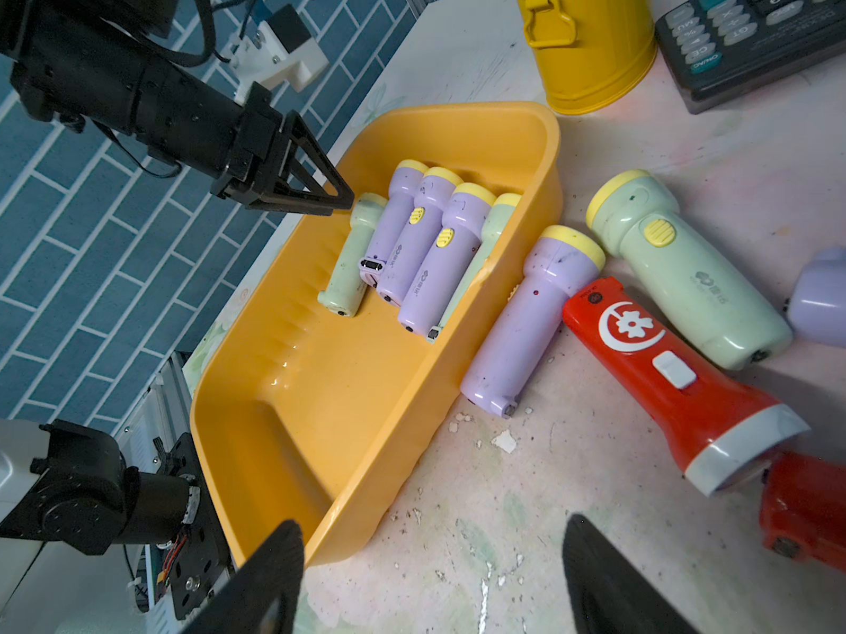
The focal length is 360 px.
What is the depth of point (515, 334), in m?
0.229
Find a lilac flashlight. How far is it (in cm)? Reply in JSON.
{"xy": [525, 323], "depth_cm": 22.8}
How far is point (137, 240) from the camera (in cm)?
52.8
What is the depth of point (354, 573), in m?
0.264
